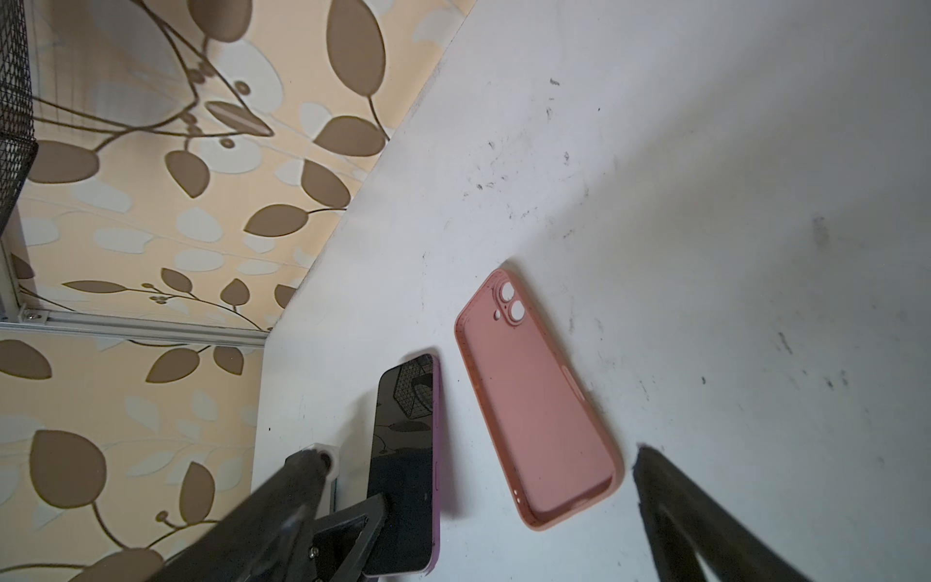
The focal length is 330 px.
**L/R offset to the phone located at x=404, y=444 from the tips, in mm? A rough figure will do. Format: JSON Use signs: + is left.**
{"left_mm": 61}

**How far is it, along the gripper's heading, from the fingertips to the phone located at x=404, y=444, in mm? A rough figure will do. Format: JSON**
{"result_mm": 130}

